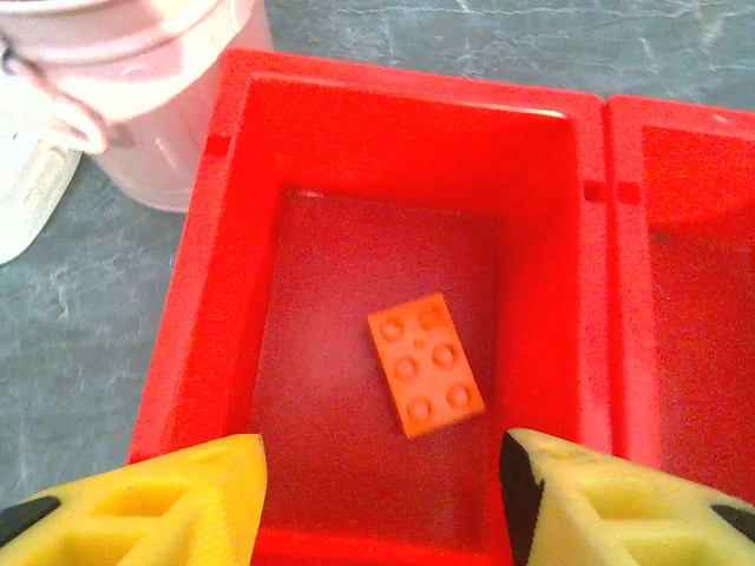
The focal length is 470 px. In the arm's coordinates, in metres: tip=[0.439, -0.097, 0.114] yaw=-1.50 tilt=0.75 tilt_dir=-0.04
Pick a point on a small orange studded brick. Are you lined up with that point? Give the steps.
Small orange studded brick: pixel (426, 363)
Where the gripper would land if lowered vertically: (356, 439)
Offset right in the image ≈ 0.026 m
Offset up in the image ≈ 0.027 m
Image right, in the arm's axes = (cos(yaw), sin(yaw)) = (cos(-1.50), sin(-1.50)) = (0.071, -0.997)
Image up, in the arm's axes = (-sin(yaw), cos(yaw)) = (0.997, 0.071)
Move = offset right · image right + offset up · image up = 0.026 · (0.071, -0.997) + 0.027 · (0.997, 0.071) = (0.029, -0.024) m
Target = tip + move = (0.439, -0.097) + (0.029, -0.024) = (0.468, -0.121) m
Distance to move = √(0.029² + (-0.024)²) = 0.038 m
Lined up (within 0.02 m)? 0.038 ≥ 0.02, so no
